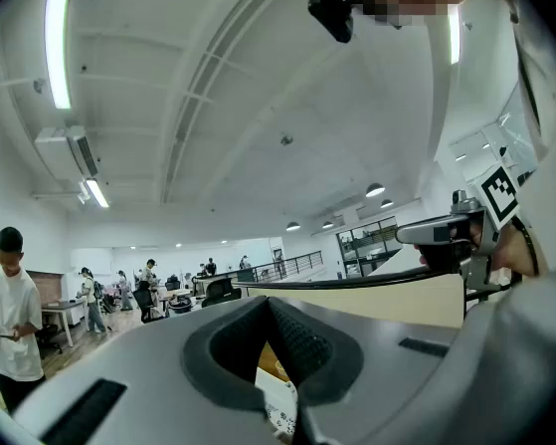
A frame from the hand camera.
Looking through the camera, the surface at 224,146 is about 2.72 m away.
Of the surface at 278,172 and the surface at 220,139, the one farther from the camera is the surface at 278,172.
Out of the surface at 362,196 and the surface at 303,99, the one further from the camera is the surface at 362,196.
